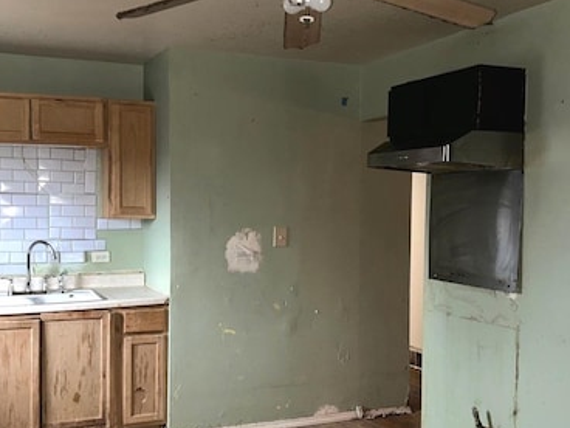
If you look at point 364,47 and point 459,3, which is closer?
point 459,3

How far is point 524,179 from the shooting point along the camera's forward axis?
11.6ft

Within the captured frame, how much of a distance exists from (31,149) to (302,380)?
87.9 inches

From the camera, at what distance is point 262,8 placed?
359 cm

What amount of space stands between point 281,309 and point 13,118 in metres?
1.95

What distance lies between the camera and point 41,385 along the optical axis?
13.8 ft

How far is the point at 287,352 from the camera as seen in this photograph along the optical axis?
4762 mm

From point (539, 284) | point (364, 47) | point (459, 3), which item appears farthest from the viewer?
point (364, 47)

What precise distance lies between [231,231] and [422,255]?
7.72ft

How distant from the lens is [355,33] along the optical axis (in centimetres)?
404

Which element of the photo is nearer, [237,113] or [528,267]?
[528,267]

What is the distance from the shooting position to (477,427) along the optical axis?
3.83 m

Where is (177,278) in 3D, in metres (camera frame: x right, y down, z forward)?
(-0.64, 0.39, 4.51)

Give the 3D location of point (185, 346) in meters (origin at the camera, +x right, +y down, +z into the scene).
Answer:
(-0.60, 0.80, 4.52)

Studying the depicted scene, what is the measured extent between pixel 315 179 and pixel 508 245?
157cm

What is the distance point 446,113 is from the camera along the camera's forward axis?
355 cm

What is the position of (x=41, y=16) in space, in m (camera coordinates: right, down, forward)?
(-1.20, -0.97, 3.77)

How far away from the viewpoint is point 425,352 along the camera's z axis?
4254 millimetres

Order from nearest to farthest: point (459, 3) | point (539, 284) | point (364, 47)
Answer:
point (459, 3) < point (539, 284) < point (364, 47)

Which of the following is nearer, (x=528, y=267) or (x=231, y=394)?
(x=528, y=267)

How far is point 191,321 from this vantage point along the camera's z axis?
4.53m

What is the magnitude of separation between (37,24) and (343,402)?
2.93 meters

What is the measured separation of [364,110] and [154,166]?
4.60 ft
